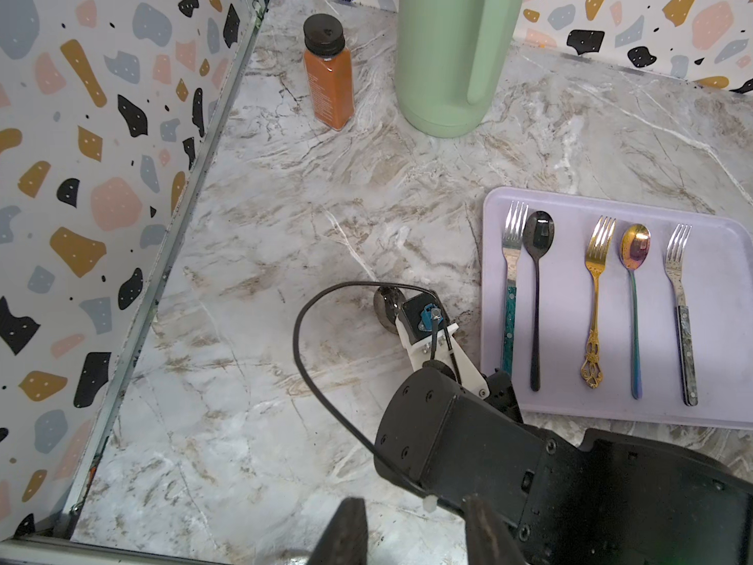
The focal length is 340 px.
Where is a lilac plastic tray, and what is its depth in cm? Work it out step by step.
Position in the image: (738, 363)
Edge pixels: (626, 419), (645, 206)
Size in the image = sqrt((645 - 626)**2 + (419 - 206)**2) = 214 px
Physical size ~ 27.0 cm
Distance from the camera = focal length * physical size / size in the image = 340 * 27.0 / 214 = 42.9 cm
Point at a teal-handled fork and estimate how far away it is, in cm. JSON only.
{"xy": [516, 210], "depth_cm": 44.4}
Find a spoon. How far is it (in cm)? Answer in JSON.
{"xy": [537, 235], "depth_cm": 41.8}
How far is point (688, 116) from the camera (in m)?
0.529
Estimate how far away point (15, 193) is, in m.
0.275
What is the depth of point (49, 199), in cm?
30.1
